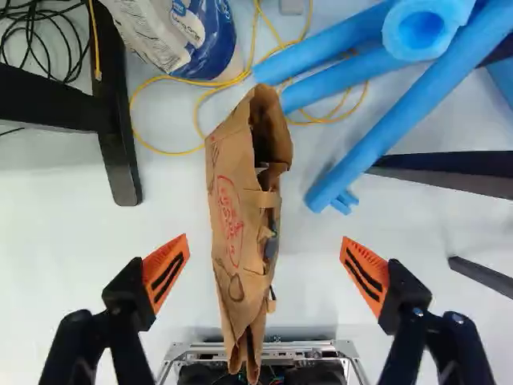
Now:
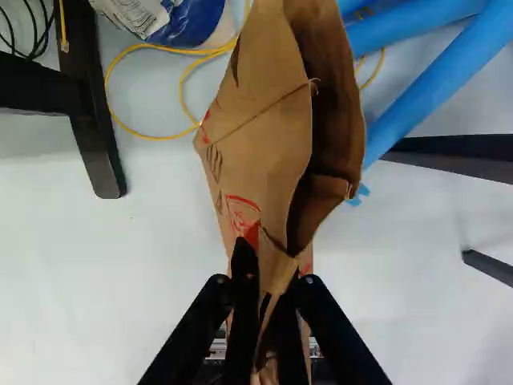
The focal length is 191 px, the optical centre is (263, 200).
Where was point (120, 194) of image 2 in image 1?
[137, 202]
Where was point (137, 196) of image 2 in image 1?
[150, 205]
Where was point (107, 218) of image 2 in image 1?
[122, 224]
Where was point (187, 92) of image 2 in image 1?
[201, 115]
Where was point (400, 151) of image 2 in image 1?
[381, 167]
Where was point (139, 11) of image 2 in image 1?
[167, 53]
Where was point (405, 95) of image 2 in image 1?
[383, 121]
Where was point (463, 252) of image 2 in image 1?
[449, 258]
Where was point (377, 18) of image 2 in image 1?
[359, 58]
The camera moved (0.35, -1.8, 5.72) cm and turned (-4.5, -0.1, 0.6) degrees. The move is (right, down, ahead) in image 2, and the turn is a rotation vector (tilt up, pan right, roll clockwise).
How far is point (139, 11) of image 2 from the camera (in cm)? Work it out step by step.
In image 1: (167, 53)
Lens distortion: too large to triangulate
Depth by eye ≈ 28.1 cm
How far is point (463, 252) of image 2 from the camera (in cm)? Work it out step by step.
In image 1: (449, 258)
Lens distortion: too large to triangulate
Depth by eye ≈ 53.5 cm
